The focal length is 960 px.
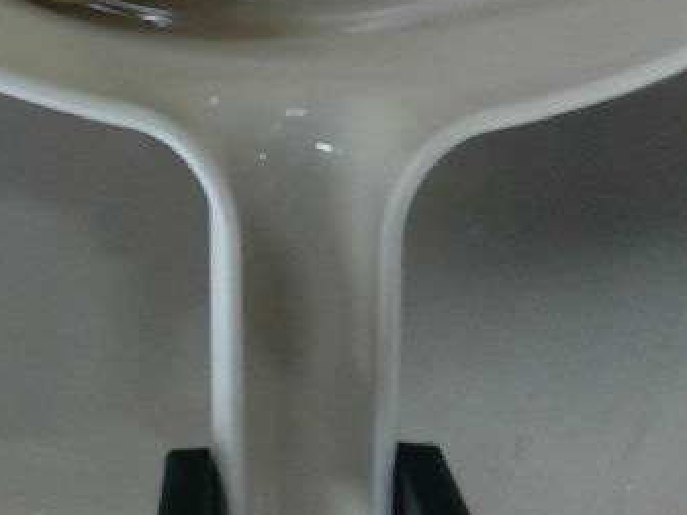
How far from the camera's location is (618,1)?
7.27 inches

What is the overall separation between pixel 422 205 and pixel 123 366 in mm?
83

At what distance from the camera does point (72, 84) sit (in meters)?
0.15

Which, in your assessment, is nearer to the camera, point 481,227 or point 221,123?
point 221,123

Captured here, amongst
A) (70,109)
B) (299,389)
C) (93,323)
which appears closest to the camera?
(70,109)

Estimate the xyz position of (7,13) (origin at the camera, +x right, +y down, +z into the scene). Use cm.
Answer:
(-6.0, -4.4, 16.7)

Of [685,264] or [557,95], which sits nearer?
[557,95]

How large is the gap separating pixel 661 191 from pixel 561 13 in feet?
0.22

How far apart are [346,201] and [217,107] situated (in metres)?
0.03

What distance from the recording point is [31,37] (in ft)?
0.53

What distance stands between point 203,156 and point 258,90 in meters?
0.02

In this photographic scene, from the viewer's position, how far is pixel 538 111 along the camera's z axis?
0.500 ft

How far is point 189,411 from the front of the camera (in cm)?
24.2

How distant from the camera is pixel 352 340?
0.17m

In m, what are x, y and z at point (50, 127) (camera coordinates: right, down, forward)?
(-0.066, -0.029, 0.211)

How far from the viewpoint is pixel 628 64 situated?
0.15m

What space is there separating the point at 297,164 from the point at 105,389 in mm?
100

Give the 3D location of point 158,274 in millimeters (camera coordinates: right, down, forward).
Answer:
(-45, 4, 227)

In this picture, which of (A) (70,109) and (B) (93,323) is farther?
(B) (93,323)

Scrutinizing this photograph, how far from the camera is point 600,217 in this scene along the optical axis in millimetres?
239

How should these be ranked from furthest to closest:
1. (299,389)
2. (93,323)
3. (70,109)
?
(93,323), (299,389), (70,109)

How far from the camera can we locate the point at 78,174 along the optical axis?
0.22 meters

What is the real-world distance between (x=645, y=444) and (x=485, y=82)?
0.462ft
